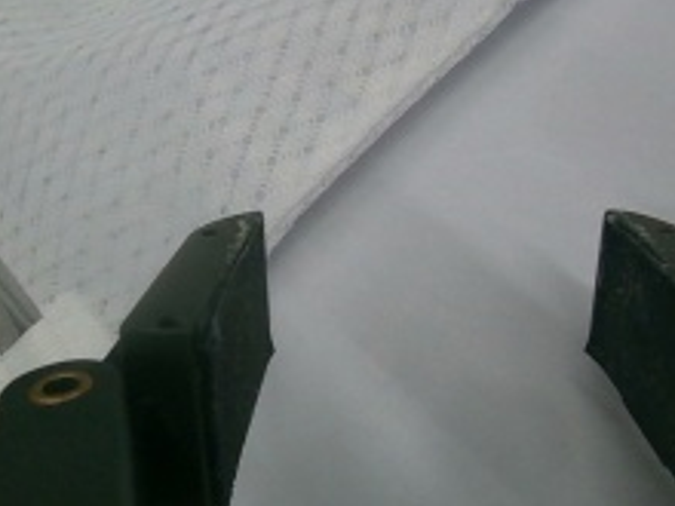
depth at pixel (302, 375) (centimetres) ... 12.9
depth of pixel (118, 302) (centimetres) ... 13.6
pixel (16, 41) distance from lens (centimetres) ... 19.1
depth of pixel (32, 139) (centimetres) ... 17.1
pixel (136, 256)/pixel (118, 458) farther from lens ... pixel (136, 256)
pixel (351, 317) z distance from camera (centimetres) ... 13.1
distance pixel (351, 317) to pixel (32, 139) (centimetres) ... 9.7
